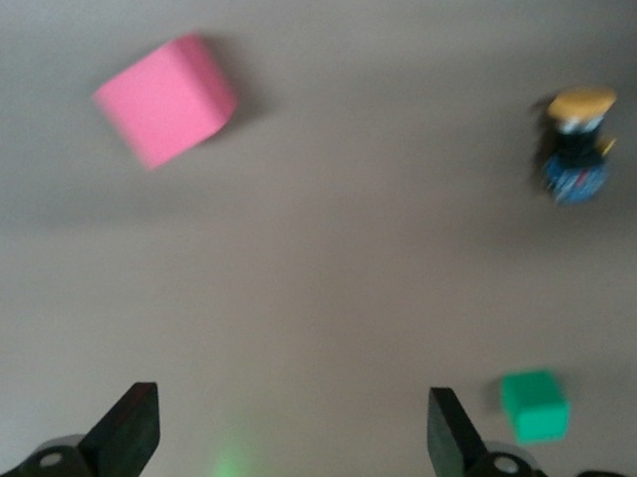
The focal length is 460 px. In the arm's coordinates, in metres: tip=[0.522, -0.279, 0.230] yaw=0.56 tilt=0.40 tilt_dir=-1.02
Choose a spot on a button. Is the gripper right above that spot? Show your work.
Button: at (576, 145)
Where the gripper would land: (309, 178)
Error right in the image ≈ 0.199 m
Error up in the image ≈ 0.033 m
Image right, in the arm's axes = (cos(yaw), sin(yaw)) = (cos(0.56), sin(0.56)) = (0.847, 0.531)
Image up, in the arm's axes = (-sin(yaw), cos(yaw)) = (-0.531, 0.847)
Move = error right * image right + error up * image up = 0.199 * (0.847, 0.531) + 0.033 * (-0.531, 0.847) = (0.151, 0.134) m
New position = tip + move = (0.522, -0.279) + (0.151, 0.134) = (0.673, -0.145) m
Distance to move = sqrt(0.151^2 + 0.134^2) = 0.202 m
Lined up (within 0.02 m)? 0.202 >= 0.02, so no
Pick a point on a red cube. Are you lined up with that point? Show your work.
Red cube: at (167, 97)
Where the gripper would land: (309, 178)
Error right in the image ≈ -0.085 m
Error up in the image ≈ 0.079 m
Image right, in the arm's axes = (cos(yaw), sin(yaw)) = (cos(0.56), sin(0.56)) = (0.847, 0.531)
Image up, in the arm's axes = (-sin(yaw), cos(yaw)) = (-0.531, 0.847)
Move = error right * image right + error up * image up = -0.085 * (0.847, 0.531) + 0.079 * (-0.531, 0.847) = (-0.114, 0.022) m
New position = tip + move = (0.522, -0.279) + (-0.114, 0.022) = (0.408, -0.257) m
Distance to move = sqrt((-0.114)^2 + 0.022^2) = 0.116 m
Lined up (within 0.02 m)? 0.116 >= 0.02, so no
